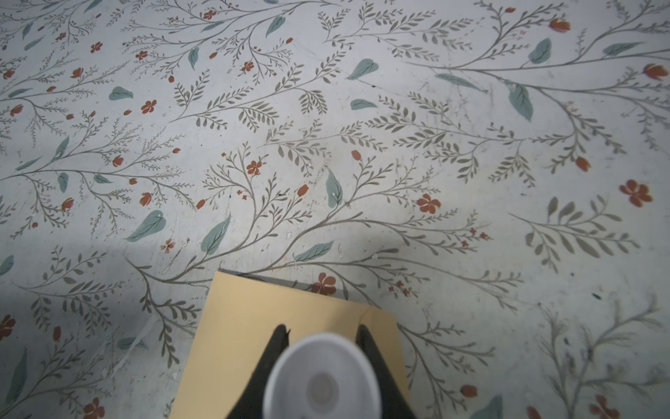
What's the depth to point x=287, y=274? Tell me briefly.
Estimated at 162 mm.
How far off is the white cylindrical stick located at x=323, y=377 from whoever took this picture? Tell me briefly.
About 69 mm from the camera.
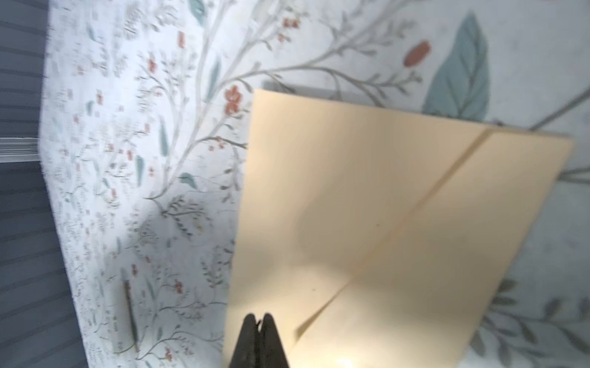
What's the depth to point x=196, y=182? Tell me briefly.
Estimated at 175 mm.
How far off is the envelope located at x=377, y=200 from whoever took this picture? Tell me briefly.
About 101 mm from the camera.
